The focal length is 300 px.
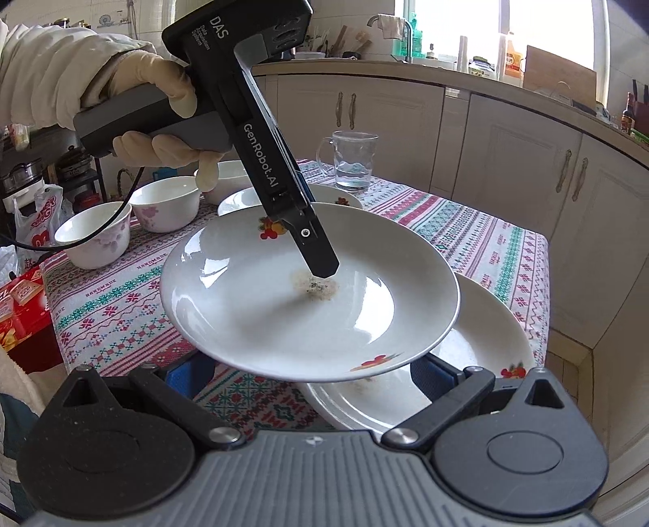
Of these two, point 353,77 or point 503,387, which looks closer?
point 503,387

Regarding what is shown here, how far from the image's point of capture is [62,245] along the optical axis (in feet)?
0.84

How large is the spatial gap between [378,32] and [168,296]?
1.68 metres

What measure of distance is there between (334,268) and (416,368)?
0.218 ft

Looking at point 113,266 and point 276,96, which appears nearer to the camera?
point 113,266

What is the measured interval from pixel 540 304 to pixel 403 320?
0.23 metres

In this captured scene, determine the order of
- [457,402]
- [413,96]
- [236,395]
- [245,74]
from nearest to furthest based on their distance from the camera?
1. [457,402]
2. [245,74]
3. [236,395]
4. [413,96]

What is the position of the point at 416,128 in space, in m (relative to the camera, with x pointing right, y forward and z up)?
(0.350, 0.899, 0.512)

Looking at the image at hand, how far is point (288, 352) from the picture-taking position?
0.14 metres

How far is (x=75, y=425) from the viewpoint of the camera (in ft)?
0.15

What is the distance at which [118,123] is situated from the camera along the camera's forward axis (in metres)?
0.16

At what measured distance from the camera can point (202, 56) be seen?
12.2 cm

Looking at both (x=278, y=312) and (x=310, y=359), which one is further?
(x=278, y=312)

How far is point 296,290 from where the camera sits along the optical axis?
177mm

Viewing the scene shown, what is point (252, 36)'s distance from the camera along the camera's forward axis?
120 millimetres

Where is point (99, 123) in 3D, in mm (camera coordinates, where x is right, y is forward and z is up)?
(-153, 154, 111)

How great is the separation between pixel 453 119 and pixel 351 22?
37.90 inches

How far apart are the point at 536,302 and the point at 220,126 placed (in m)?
0.34

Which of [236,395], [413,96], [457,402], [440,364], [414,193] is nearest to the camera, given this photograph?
[457,402]

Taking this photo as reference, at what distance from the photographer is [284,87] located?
113.4 centimetres

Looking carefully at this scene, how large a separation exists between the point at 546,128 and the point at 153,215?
1.00 meters

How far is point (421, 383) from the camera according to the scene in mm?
115

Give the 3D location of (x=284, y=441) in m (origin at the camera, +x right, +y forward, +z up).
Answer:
(-0.006, 0.056, -0.034)
